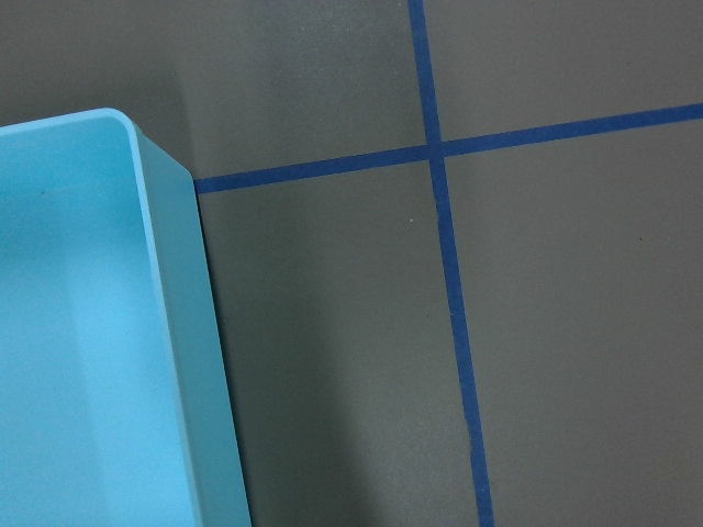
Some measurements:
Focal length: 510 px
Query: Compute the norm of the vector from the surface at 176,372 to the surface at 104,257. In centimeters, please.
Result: Straight line: 14.6 cm.
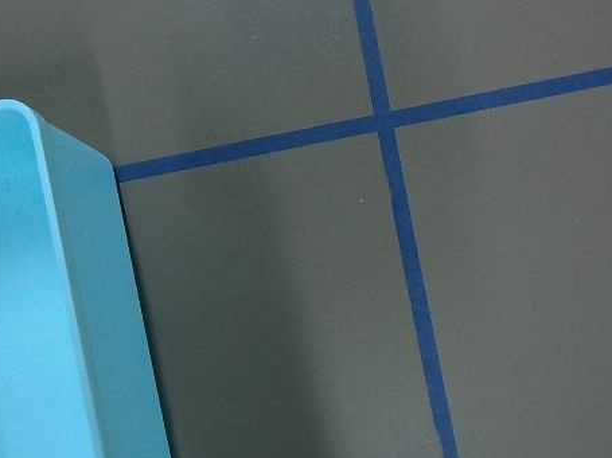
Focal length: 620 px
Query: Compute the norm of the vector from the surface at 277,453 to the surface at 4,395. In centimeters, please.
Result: Straight line: 16.9 cm.
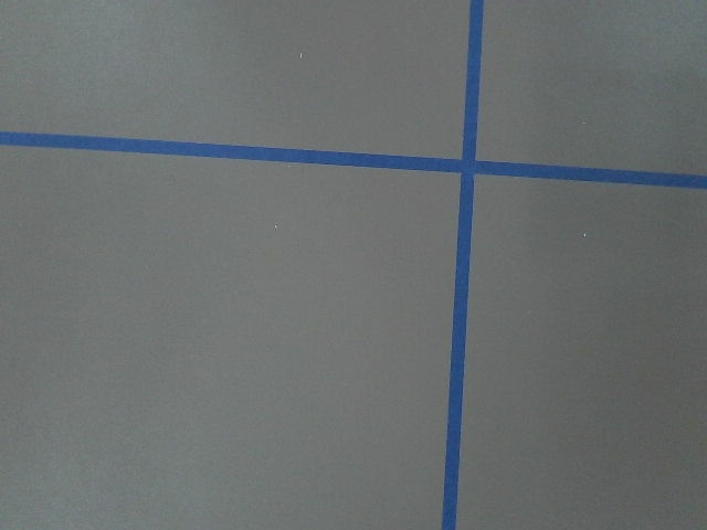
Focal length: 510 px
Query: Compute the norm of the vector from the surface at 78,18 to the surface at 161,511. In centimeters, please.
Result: Straight line: 38.0 cm.
